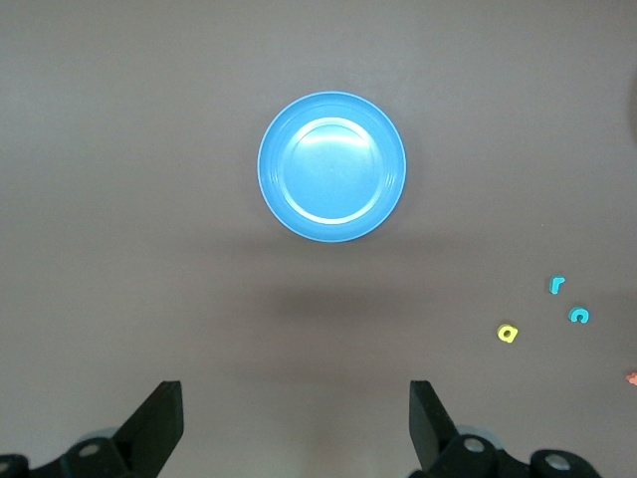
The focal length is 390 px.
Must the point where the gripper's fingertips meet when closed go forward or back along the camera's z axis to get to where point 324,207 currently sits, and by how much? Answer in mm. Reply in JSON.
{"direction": "forward", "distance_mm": 378}

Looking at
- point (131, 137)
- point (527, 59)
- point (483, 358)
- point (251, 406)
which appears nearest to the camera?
point (527, 59)

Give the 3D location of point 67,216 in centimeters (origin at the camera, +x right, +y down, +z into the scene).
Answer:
(-38.1, -4.0, 57.2)

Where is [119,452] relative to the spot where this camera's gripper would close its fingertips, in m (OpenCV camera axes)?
(-0.046, -0.004, -0.057)

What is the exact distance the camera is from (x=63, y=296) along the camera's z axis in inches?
23.63

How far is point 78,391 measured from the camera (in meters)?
0.635

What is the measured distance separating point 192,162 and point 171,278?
177 millimetres

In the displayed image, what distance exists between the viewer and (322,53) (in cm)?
50.6

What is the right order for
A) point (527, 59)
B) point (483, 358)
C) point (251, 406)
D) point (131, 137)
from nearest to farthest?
point (527, 59) → point (131, 137) → point (483, 358) → point (251, 406)

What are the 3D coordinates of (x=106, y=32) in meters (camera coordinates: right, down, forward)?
(-0.289, -0.284, 0.515)

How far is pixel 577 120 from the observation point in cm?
50.4

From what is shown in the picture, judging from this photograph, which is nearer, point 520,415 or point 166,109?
point 166,109

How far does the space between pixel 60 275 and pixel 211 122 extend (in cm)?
33.8

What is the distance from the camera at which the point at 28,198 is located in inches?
22.46

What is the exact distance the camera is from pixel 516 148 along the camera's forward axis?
0.516 m

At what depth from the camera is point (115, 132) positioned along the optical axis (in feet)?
1.779

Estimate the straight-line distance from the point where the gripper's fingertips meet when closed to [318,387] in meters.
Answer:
0.473

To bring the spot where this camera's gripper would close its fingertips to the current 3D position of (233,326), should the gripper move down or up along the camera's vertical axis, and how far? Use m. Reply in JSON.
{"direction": "down", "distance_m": 0.065}

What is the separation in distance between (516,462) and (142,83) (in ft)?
1.927

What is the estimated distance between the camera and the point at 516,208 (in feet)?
1.746

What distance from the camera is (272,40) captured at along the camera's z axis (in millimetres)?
505

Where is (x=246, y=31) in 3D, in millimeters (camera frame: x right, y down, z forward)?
(-99, -279, 505)

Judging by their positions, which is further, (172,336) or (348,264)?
(172,336)

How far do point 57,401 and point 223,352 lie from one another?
1.006ft

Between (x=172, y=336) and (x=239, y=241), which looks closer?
(x=239, y=241)

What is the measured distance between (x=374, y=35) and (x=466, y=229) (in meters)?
0.288

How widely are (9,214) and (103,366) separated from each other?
274mm
